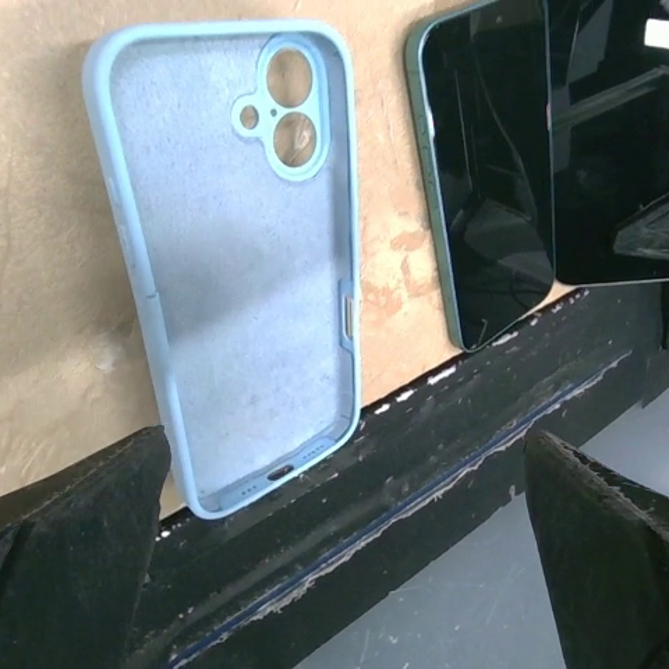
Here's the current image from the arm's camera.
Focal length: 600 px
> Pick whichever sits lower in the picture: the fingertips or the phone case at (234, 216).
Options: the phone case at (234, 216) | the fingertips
the fingertips
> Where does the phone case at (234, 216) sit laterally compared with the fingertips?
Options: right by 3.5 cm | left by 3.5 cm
left by 3.5 cm
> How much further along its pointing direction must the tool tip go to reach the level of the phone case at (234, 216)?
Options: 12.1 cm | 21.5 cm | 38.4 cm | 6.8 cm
6.8 cm
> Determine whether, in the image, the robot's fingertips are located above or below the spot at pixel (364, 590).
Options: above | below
above
